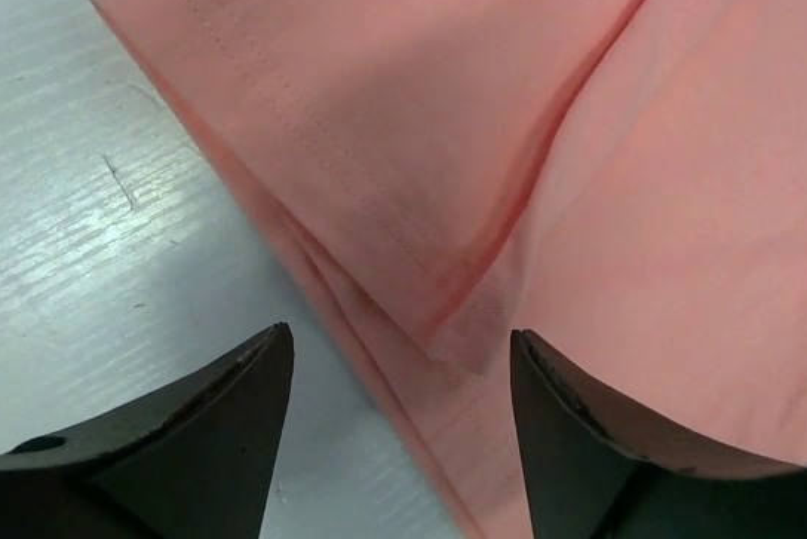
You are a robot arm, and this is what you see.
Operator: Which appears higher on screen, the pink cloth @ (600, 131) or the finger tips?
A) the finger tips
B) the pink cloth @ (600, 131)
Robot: B)
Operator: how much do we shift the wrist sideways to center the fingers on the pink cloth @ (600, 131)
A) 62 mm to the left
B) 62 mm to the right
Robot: B)
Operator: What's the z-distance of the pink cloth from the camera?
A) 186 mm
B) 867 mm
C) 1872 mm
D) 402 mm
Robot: A)
